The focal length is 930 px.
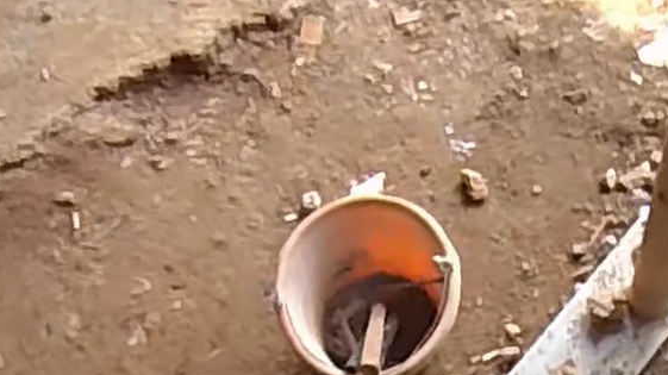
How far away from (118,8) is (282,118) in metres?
0.41

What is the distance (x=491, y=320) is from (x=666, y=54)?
58.5cm

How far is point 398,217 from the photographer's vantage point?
1.38m

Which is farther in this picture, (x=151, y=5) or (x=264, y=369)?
(x=151, y=5)

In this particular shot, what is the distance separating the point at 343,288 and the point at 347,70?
0.47m

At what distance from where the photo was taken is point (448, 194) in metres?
1.57

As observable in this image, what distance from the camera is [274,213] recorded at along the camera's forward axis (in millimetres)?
1631

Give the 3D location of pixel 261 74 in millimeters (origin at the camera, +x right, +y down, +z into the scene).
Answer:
(-131, -211, 1770)

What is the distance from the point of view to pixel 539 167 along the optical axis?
5.187ft

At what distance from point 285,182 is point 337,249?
27.5 cm

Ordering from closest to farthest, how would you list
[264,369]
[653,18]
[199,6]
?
[264,369] < [653,18] < [199,6]

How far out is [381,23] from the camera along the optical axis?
5.908 ft

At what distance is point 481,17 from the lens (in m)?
1.74

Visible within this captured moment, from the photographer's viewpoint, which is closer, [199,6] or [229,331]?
[229,331]

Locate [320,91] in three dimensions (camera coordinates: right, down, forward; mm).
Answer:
(-21, -179, 1745)

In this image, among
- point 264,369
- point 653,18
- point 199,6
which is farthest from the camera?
point 199,6

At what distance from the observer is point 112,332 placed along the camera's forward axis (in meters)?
1.56

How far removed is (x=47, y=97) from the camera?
1.76m

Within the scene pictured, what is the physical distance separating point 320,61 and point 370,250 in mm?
483

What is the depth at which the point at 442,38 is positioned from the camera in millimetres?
1736

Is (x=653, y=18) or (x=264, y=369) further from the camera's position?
(x=653, y=18)

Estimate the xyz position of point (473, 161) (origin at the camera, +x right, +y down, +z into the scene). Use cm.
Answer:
(24.3, -4.6, 160.0)

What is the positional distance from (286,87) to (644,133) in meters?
0.66
